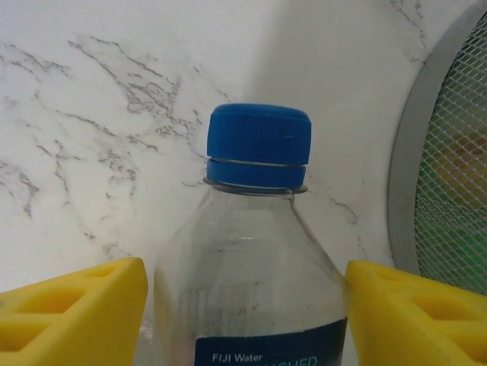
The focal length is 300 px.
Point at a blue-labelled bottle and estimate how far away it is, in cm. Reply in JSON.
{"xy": [249, 291], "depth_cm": 7.4}
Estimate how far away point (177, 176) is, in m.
0.113
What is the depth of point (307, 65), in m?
0.122
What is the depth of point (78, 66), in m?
0.100
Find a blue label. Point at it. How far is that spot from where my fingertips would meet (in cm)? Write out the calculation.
Where the fingertips would meet: pixel (245, 274), depth ~ 9.5 cm
Blue label: pixel (318, 346), depth ~ 7.6 cm
Ahead = object depth - fingertip depth = 7.6 - 9.5 = -1.9 cm
Right of the fingertips ~ 1.8 cm
Down from the fingertips ~ 1.2 cm
Distance = sqrt(ahead**2 + right**2 + down**2) = sqrt((-1.9)**2 + 1.8**2 + 1.2**2) = 2.9 cm
